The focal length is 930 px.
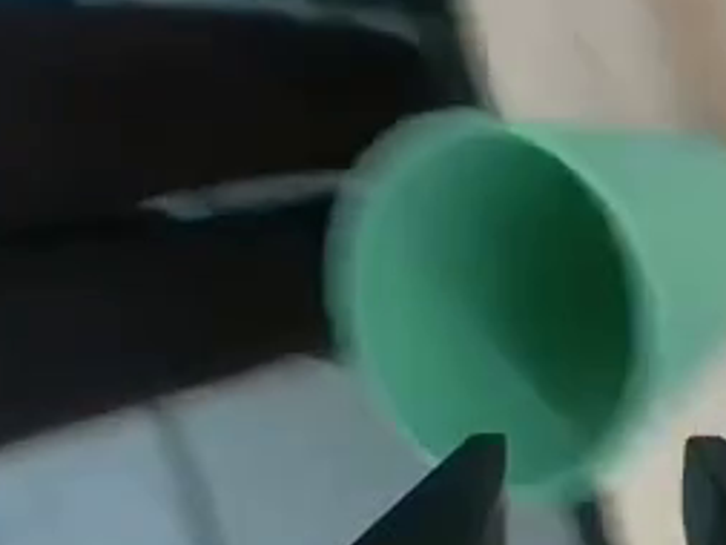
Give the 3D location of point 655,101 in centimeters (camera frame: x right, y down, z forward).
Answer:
(9.3, -5.4, 28.8)

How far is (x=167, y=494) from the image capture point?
5.539 feet

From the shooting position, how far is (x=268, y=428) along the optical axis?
150.0cm

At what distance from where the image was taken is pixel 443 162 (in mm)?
221

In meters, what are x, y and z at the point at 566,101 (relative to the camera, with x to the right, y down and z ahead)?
(0.069, -0.058, 0.312)

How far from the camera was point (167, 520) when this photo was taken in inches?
66.58

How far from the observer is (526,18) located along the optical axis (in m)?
0.32

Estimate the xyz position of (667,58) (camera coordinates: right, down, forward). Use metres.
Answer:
(0.094, -0.067, 0.283)

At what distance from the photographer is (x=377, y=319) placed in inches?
8.88

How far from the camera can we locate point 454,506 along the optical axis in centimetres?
8.3

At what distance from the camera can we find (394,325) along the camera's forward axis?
22.8 centimetres

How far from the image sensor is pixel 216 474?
160.2cm
